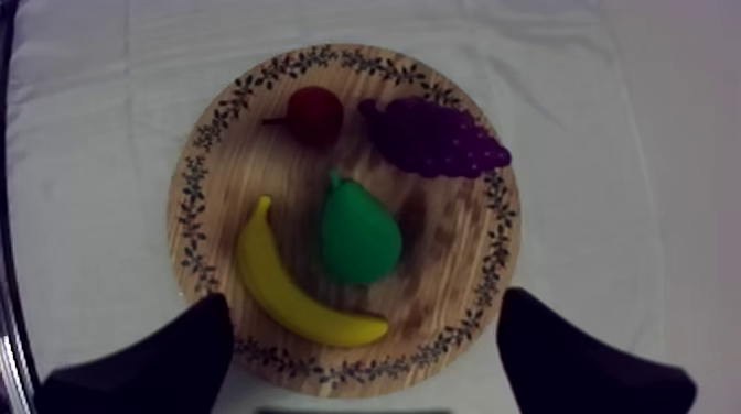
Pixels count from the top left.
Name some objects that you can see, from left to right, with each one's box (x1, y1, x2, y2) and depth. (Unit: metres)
- round wooden plate: [168, 44, 519, 397], 0.370 m
- yellow banana: [237, 196, 389, 347], 0.309 m
- red cherry: [262, 86, 344, 148], 0.318 m
- green pear: [321, 171, 402, 284], 0.309 m
- purple grape bunch: [358, 97, 512, 178], 0.327 m

